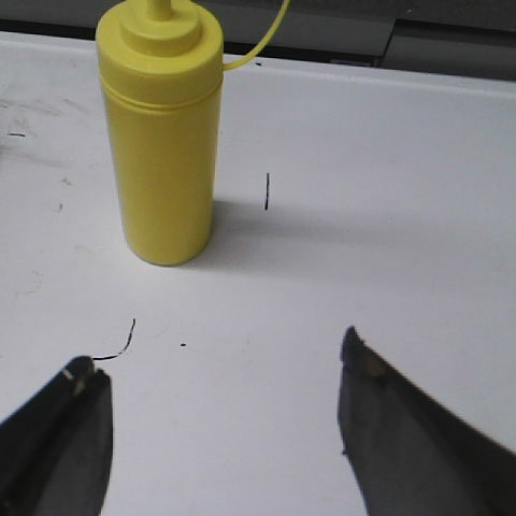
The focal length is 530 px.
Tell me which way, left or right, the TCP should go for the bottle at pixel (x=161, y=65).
left
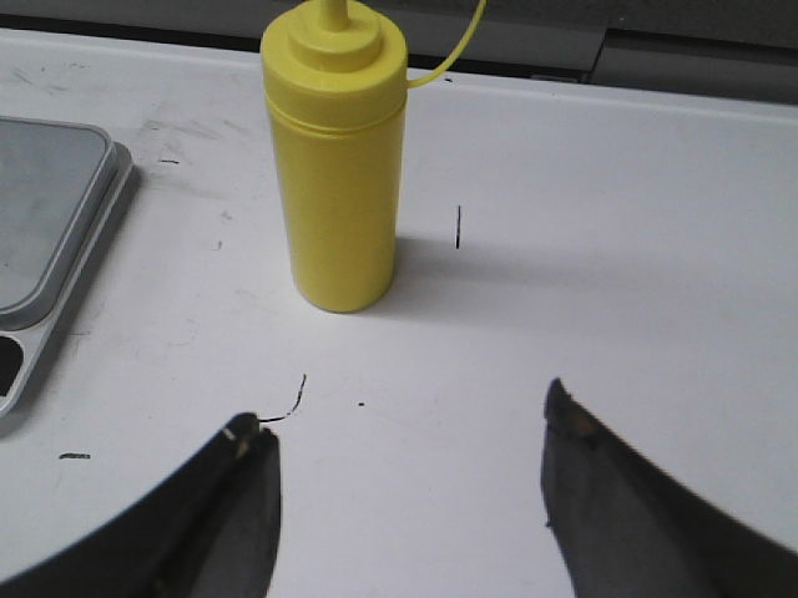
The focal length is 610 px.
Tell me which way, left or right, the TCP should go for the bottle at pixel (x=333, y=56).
left
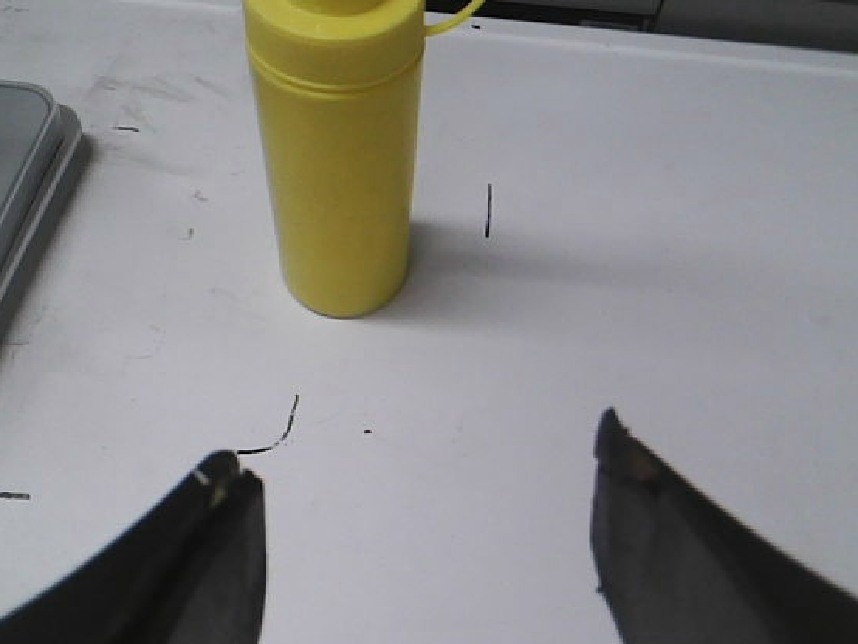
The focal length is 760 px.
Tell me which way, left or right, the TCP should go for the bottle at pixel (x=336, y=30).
left
